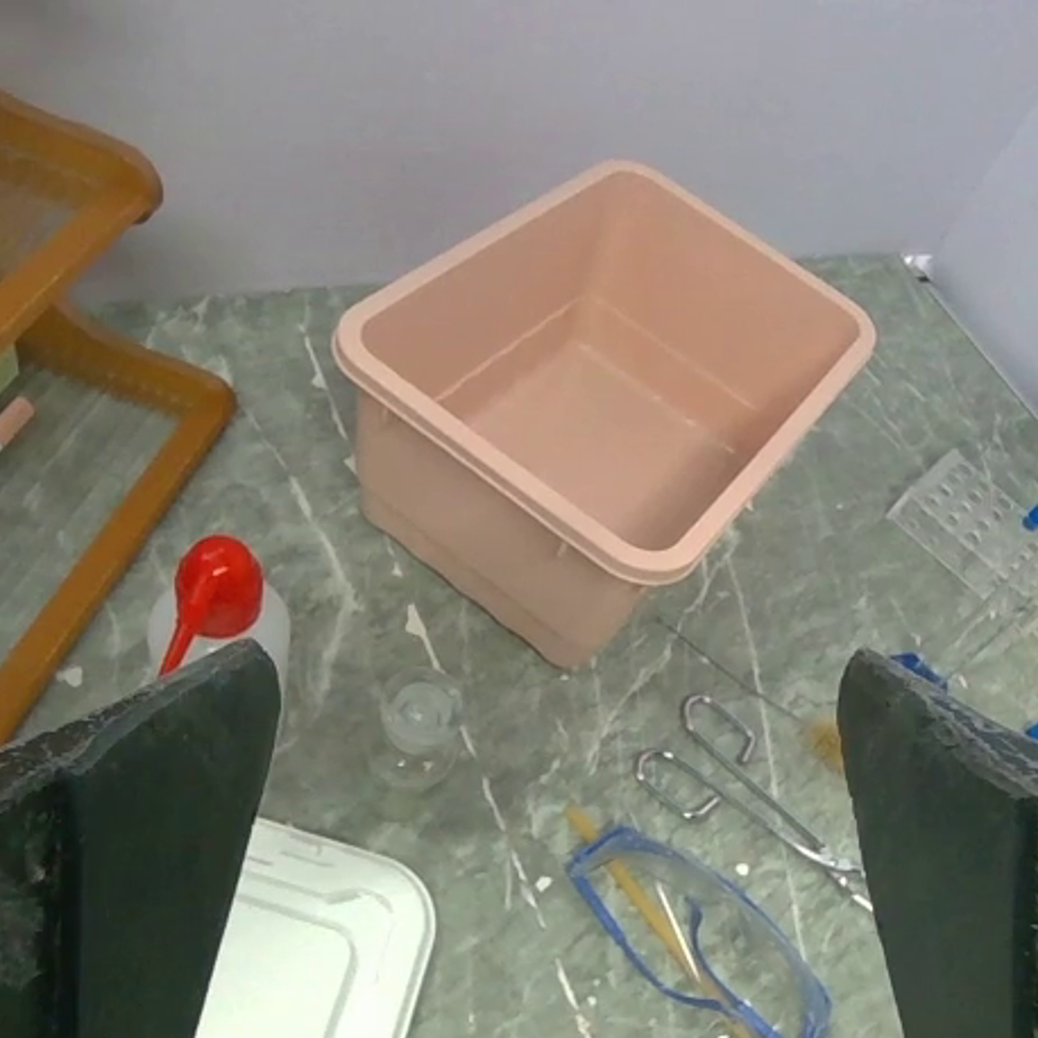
direction to move the bottle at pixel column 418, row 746 to reach the pink plastic tub at pixel column 599, row 363, left or right: right
Pushing the pink plastic tub at pixel column 599, row 363 to the bottle moves it, in depth from the camera, closer
Toward the pink plastic tub at pixel column 599, row 363, the bottle must move in the image in this vertical direction: up.
